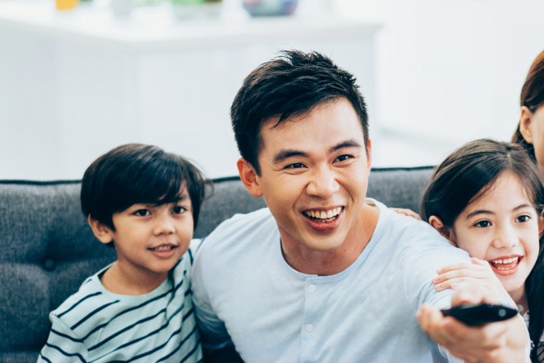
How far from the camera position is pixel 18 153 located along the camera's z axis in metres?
4.73

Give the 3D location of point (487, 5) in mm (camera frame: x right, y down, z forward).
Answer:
(1266, -1037, 5264)

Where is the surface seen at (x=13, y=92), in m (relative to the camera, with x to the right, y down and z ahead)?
(-1.25, -0.43, 4.55)

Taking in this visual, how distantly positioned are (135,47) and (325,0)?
11.9ft

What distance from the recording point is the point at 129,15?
4.12m

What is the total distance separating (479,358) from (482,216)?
0.39 metres

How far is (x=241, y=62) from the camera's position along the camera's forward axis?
11.8 feet

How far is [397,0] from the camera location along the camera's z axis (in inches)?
235

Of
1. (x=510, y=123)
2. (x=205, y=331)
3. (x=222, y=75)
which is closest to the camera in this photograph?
(x=205, y=331)

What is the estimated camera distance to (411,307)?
139 centimetres

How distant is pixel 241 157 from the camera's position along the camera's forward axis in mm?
1505

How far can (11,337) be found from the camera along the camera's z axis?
5.91 feet

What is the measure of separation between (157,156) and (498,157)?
0.61 metres

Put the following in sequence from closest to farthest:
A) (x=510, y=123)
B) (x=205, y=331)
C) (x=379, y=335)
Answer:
(x=379, y=335) → (x=205, y=331) → (x=510, y=123)

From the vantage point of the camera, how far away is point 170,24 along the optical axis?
3.89 meters

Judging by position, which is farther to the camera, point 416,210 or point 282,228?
point 416,210

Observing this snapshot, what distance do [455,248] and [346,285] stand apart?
0.63ft

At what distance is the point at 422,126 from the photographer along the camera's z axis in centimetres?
600

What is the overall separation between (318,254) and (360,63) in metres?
2.40

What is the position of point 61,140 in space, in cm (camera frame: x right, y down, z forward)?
(-101, -19, 447)

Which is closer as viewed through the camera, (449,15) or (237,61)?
(237,61)

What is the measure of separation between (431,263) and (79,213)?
31.6 inches
